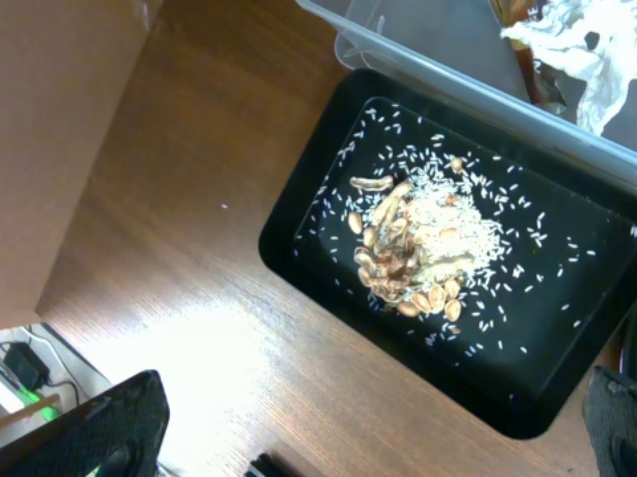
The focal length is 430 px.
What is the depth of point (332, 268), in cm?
39.4
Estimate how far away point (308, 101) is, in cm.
41.2
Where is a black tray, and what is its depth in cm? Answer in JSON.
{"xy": [512, 383], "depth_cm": 34.0}
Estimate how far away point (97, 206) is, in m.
0.502
